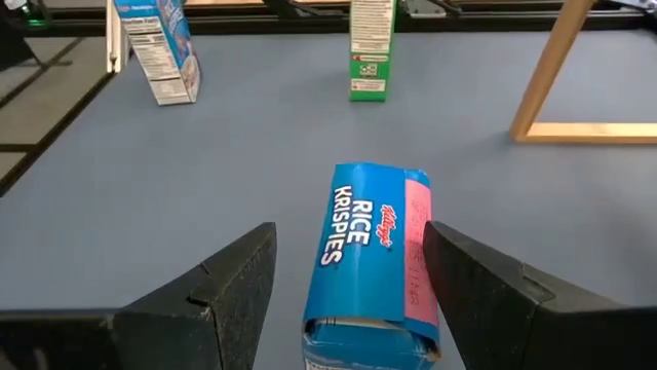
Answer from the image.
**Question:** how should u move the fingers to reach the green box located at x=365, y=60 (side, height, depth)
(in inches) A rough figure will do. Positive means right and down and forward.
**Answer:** (1, -2, 10)

